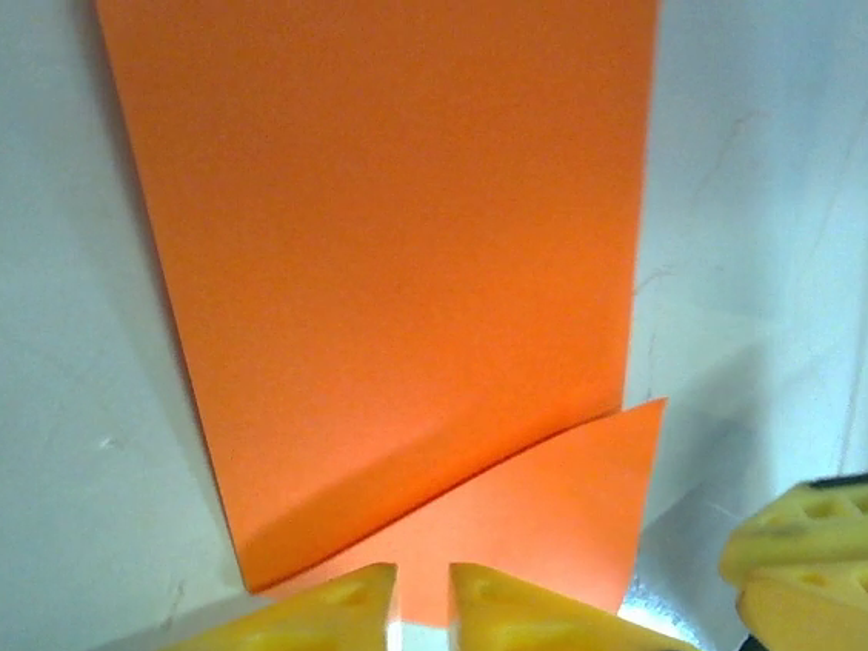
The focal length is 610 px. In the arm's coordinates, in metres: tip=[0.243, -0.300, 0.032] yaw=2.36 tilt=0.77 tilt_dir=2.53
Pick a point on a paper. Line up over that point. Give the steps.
Paper: at (399, 262)
Going straight down, the gripper lands at: (352, 545)
Gap right in the image ≈ 0.011 m
Gap up in the image ≈ 0.047 m
Image right, in the arm's axes = (cos(yaw), sin(yaw)) = (cos(2.36), sin(2.36)) = (-0.710, 0.704)
Image up, in the arm's axes = (-sin(yaw), cos(yaw)) = (-0.704, -0.710)
Move = gap right × image right + gap up × image up = 0.011 × (-0.710, 0.704) + 0.047 × (-0.704, -0.710) = (-0.041, -0.026) m
Goal = tip + move = (0.243, -0.300) + (-0.041, -0.026) = (0.202, -0.326) m
Distance to move = √((-0.041)² + (-0.026)²) = 0.049 m
Lined up to begin with (within 0.02 m)? 0.049 ≥ 0.02, so no
